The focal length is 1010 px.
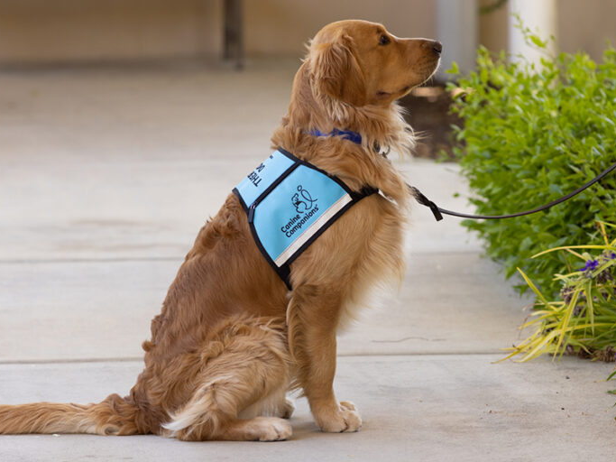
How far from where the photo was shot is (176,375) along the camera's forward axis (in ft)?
11.9

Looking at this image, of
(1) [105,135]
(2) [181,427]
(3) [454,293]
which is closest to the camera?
(2) [181,427]

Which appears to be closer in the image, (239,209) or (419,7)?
(239,209)

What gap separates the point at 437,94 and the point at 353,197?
10.1 metres

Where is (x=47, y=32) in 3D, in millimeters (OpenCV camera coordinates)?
(-4319, -3284, 17044)

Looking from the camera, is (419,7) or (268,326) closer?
(268,326)

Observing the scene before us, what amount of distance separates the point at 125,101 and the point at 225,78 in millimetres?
2155

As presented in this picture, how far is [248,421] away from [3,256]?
3.64m

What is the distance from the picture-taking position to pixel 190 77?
15260mm

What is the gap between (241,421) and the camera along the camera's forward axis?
145 inches

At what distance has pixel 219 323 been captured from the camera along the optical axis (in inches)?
144

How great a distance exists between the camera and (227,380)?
355 cm

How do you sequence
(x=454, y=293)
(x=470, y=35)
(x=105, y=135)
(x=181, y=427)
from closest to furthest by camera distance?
(x=181, y=427) < (x=454, y=293) < (x=105, y=135) < (x=470, y=35)

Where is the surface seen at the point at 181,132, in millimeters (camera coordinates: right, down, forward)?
(-1413, -1107, 11444)

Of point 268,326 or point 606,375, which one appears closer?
point 268,326

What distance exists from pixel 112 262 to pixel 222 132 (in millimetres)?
4890

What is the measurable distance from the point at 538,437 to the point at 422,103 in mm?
9708

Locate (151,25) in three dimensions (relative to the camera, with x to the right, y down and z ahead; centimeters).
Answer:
(-262, -345, 1720)

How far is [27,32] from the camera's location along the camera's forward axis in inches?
670

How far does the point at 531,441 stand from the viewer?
363 cm

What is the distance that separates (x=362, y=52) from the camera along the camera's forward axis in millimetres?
3805

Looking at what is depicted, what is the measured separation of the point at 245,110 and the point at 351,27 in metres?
8.86

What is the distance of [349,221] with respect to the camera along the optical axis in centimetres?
367
